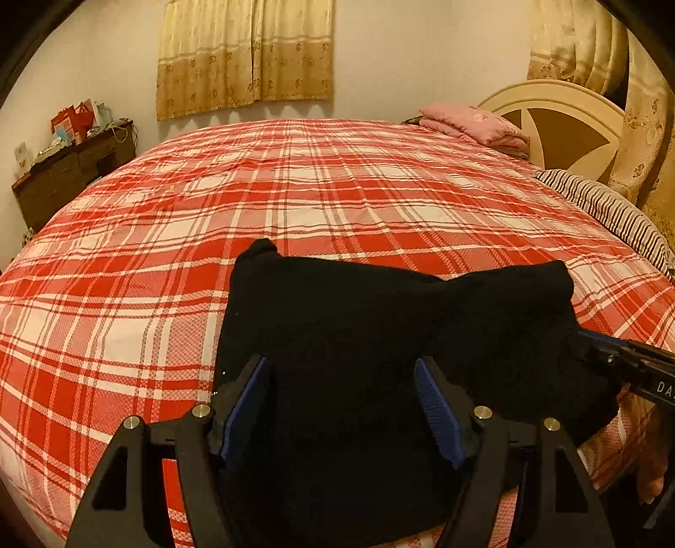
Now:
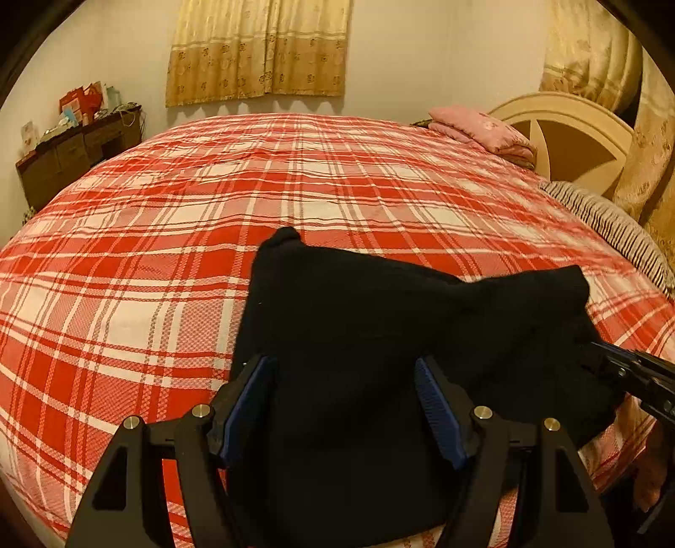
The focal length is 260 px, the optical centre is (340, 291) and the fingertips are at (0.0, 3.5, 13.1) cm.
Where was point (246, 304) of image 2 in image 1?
[224, 317]
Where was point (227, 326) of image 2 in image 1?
[211, 339]
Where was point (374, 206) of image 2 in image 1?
[359, 209]
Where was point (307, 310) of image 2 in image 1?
[284, 320]
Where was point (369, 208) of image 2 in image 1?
[354, 211]
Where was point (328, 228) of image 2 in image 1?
[312, 235]
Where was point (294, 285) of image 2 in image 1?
[272, 296]
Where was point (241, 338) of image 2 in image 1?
[221, 351]
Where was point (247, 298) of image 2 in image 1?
[225, 311]
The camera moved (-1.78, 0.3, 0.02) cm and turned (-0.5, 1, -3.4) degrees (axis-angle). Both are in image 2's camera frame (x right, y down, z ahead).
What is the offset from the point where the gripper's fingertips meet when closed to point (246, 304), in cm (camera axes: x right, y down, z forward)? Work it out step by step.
Same point in image 1: (224, 317)
Lens distortion: too large to triangulate
Depth ≈ 15.6 cm
Right of the camera ≈ -5.9 cm
Down from the camera ≈ 0.9 cm
Offset = (right, down, depth) - fingertips = (-5.9, 0.9, 15.6) - (0.0, 3.5, 13.1) = (-5.9, -2.6, 2.5) cm
If I closed now, would that point be between the fingertips? no
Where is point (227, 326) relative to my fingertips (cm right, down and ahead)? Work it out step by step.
Same point in image 1: (211, 339)
Lens distortion: too large to triangulate
Depth ≈ 15.7 cm
Right of the camera ≈ -7.4 cm
Down from the camera ≈ 2.3 cm
Offset = (right, down, depth) - fingertips = (-7.4, 2.3, 15.7) - (0.0, 3.5, 13.1) = (-7.4, -1.2, 2.6) cm
If I closed now, would that point be between the fingertips? no
